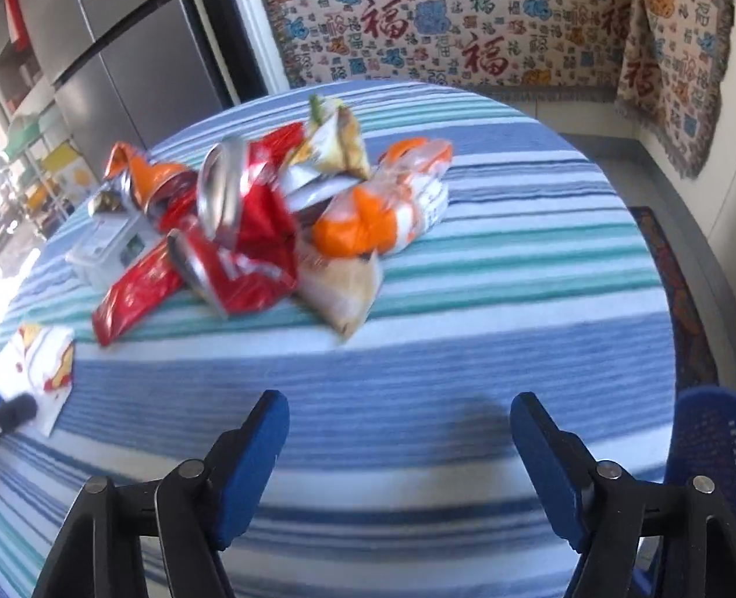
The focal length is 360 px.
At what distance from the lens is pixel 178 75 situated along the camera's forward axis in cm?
82.3

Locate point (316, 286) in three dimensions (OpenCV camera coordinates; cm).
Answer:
(-2.3, -0.6, 16.1)

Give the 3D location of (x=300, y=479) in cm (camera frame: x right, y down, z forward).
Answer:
(-2.8, 7.3, 13.1)

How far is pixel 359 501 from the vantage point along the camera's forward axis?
0.121 meters

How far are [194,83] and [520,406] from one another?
1.164 metres

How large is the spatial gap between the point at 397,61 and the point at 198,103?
0.618 meters

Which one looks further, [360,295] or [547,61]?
[547,61]

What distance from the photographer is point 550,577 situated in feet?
0.281

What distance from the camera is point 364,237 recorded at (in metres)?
0.158

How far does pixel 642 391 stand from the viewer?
11.5cm

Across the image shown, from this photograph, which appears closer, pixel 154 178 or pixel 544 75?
pixel 154 178

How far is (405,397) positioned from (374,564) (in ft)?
0.230

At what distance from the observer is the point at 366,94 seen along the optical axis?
1.188ft

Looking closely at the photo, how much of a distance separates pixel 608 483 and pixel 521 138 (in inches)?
10.27

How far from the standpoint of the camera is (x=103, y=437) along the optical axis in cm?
16.3

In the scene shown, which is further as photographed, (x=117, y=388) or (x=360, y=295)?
(x=117, y=388)

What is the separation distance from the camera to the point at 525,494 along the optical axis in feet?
0.350
